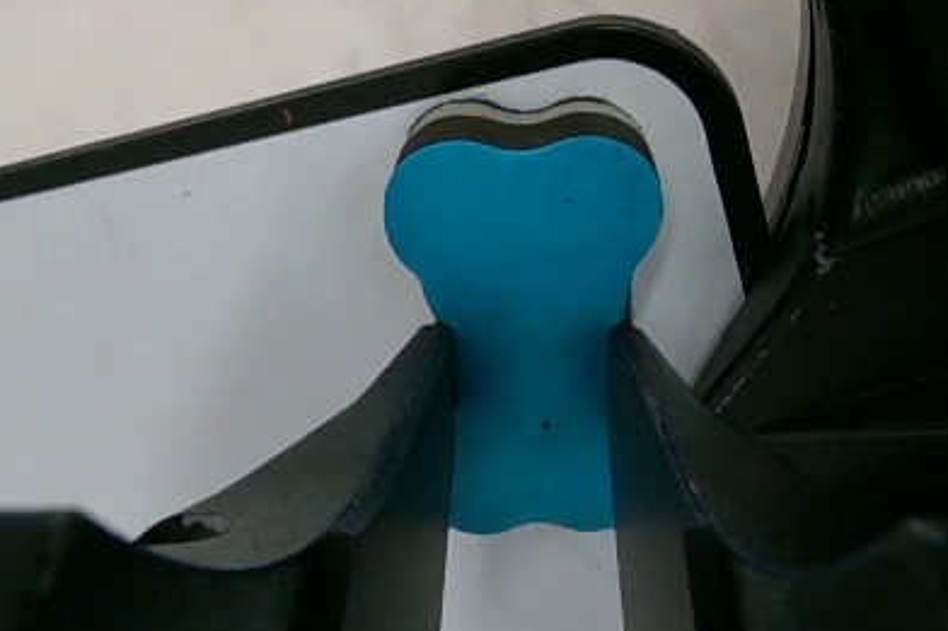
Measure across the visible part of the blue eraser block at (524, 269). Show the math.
Actual size ≈ 6.8 cm
Edge pixels: (521, 115), (530, 524)
Size in pixels = √((530 - 521)² + (524 - 115)²) = 409 px
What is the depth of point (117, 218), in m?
0.174
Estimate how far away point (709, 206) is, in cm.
15.4
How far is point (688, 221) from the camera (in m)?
0.156
